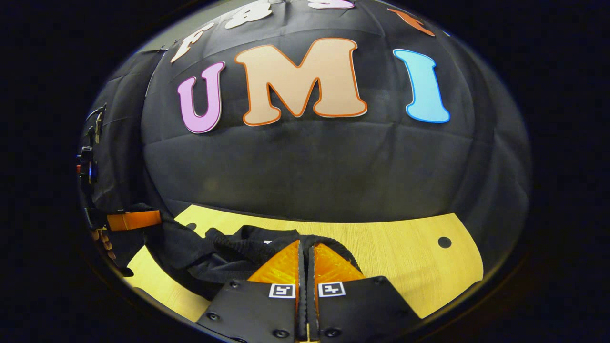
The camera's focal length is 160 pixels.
> quick check: the spot at pixel <188, 193> or the table at <404, 257> closer to cam?
The table at <404, 257>
> Say how far the table at <404, 257> is from the spot at pixel <297, 175>.
~41.1 centimetres
> Looking at this photo, what's the depth of the spot at pixel <327, 292>?
~6.1 centimetres
> How far is the spot at pixel <350, 139> from me, looking through this camera?
~39.9 centimetres
